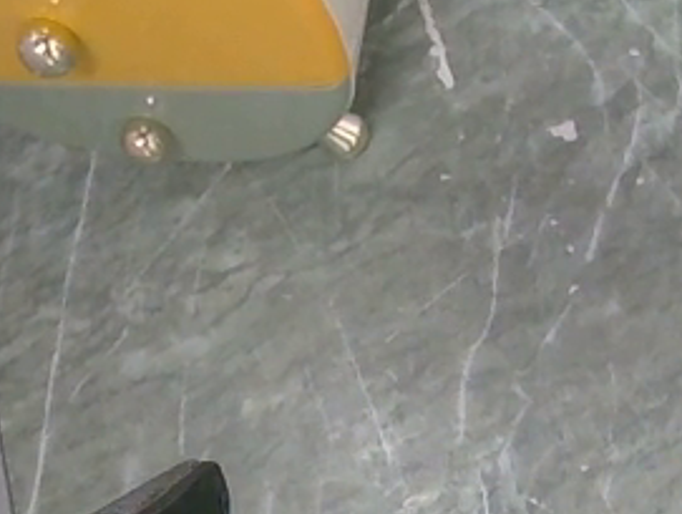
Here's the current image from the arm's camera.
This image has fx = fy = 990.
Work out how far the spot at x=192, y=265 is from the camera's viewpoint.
523 millimetres
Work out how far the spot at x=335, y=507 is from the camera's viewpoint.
452 millimetres
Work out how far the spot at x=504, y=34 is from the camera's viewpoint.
514 millimetres
